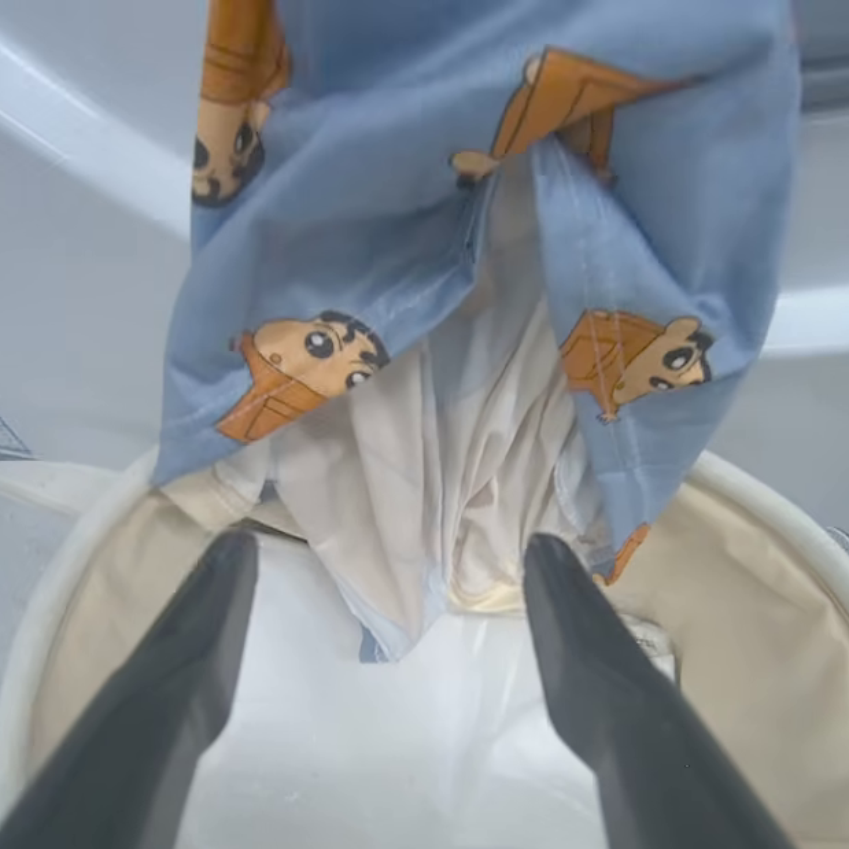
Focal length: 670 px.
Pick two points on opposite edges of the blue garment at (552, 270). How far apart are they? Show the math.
Physical size ≈ 15.6 cm
Endpoints: (194, 224), (773, 299)
Apparent size = √((773 − 194)² + (299 − 224)²) = 584 px
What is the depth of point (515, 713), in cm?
34.5
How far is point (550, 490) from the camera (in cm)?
28.9
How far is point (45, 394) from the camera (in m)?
0.34
